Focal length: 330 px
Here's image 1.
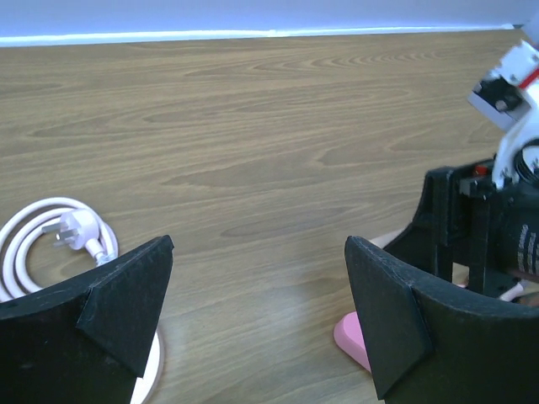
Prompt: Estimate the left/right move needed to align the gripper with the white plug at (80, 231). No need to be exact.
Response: left: 16 cm

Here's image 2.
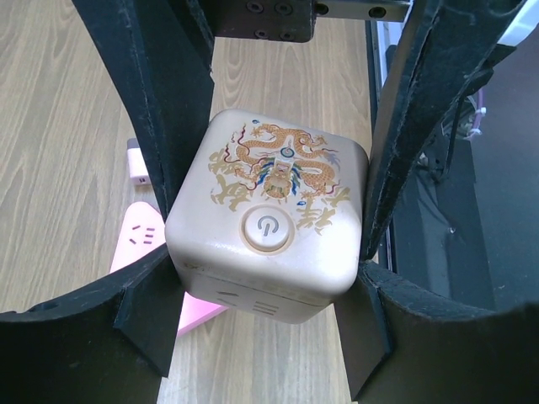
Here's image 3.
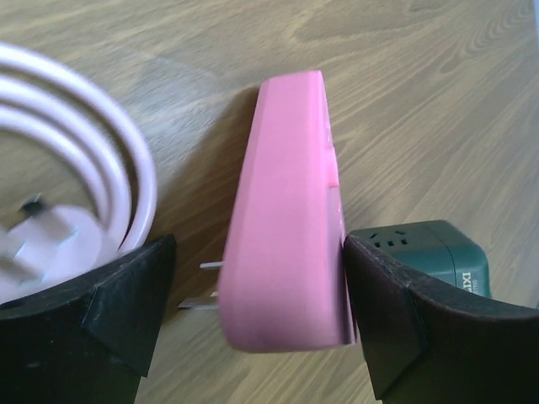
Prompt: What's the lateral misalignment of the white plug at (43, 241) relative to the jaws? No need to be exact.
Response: left: 8 cm

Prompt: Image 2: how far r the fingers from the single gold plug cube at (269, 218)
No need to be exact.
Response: 6 cm

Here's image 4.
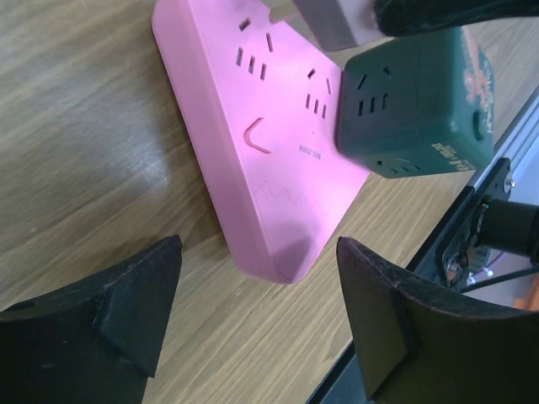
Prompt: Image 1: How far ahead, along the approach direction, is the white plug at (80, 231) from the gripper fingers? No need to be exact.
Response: 8 cm

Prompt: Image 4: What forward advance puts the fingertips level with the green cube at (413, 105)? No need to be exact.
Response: 4 cm

